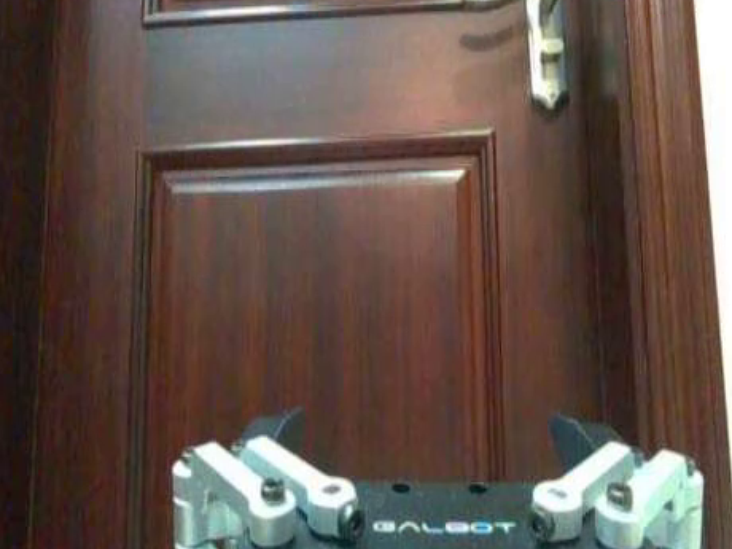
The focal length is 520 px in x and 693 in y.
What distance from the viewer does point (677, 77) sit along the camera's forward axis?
48.9cm

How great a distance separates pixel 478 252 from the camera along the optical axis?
2.021 ft

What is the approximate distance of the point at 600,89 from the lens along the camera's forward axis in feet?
1.863

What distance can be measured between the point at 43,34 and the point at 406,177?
480 mm

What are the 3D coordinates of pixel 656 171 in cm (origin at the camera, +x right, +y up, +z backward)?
(28.9, 7.7, -48.8)

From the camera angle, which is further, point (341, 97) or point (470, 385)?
point (341, 97)

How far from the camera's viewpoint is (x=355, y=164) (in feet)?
2.107

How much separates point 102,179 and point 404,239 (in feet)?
1.278

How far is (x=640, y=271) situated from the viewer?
490 mm

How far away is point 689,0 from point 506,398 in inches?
14.68

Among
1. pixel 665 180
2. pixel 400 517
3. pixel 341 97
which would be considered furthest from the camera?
pixel 341 97

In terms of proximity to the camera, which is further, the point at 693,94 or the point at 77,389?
the point at 77,389

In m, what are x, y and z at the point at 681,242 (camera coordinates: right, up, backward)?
(0.307, 0.023, -0.476)

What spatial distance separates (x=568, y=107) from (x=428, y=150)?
0.581 feet

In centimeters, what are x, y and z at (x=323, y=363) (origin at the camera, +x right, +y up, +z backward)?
(-4.9, -8.0, -63.0)

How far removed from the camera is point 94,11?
695mm

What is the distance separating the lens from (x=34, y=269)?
0.656 m

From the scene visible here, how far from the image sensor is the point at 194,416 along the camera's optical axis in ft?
2.113

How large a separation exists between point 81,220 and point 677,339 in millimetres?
691

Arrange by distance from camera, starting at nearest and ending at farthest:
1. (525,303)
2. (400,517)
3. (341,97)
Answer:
(400,517), (525,303), (341,97)

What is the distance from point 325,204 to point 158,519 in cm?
34.6

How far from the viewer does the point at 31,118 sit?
2.140 ft
